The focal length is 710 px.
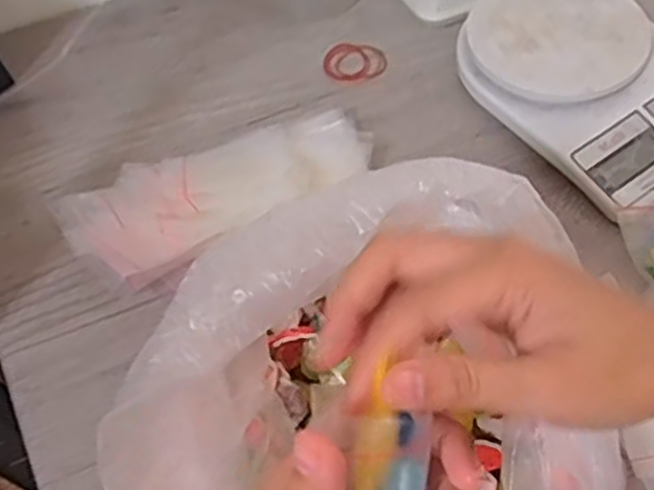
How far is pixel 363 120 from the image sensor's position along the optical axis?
56.6cm

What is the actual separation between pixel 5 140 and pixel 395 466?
0.473 meters

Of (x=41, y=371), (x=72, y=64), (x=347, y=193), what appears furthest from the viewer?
(x=72, y=64)

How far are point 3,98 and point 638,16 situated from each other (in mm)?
481

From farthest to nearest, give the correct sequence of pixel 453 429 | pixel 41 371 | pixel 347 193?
pixel 41 371 > pixel 347 193 > pixel 453 429

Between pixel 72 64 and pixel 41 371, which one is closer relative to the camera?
pixel 41 371

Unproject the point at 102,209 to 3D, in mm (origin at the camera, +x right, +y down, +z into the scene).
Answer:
(-130, -16, 482)

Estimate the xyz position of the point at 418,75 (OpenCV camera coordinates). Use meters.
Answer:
(0.076, -0.129, 0.591)

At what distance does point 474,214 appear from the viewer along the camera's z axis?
28.9 cm

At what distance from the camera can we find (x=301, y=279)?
287 mm

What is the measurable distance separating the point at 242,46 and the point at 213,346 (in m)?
0.406

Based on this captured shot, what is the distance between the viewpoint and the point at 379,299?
0.767 feet

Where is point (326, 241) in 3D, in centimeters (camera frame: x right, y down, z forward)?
(0.1, 0.0, 28.9)

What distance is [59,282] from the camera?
0.511 meters

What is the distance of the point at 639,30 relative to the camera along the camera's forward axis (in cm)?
53.1

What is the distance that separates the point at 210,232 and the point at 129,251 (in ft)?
0.158

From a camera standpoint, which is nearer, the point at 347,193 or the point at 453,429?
the point at 453,429

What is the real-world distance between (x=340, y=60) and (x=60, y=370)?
0.312 m

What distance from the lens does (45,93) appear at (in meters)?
0.632

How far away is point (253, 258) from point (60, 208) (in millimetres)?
240

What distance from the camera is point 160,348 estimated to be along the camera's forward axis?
283mm

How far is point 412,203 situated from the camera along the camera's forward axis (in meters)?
0.291
